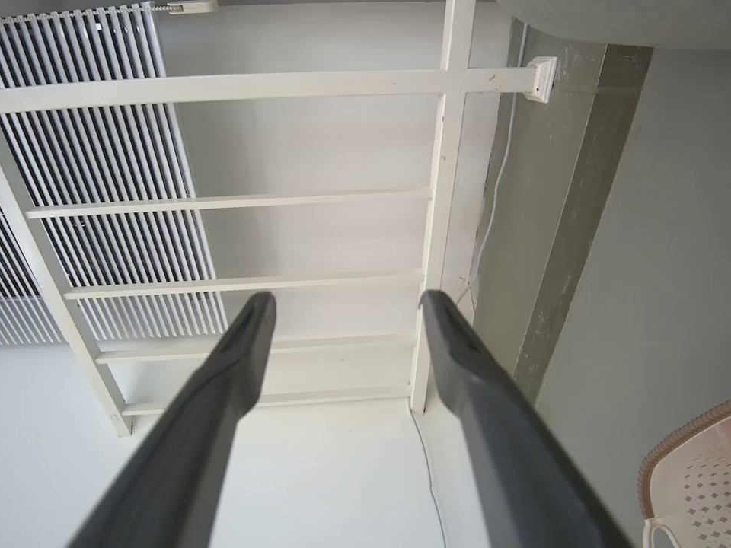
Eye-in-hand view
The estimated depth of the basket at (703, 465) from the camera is 377 millimetres.
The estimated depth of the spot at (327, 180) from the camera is 956 millimetres.
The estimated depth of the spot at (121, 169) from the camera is 739 millimetres.
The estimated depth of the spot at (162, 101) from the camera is 594 millimetres.
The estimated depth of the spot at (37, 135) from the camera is 672 millimetres.
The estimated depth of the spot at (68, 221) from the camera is 763 millimetres.
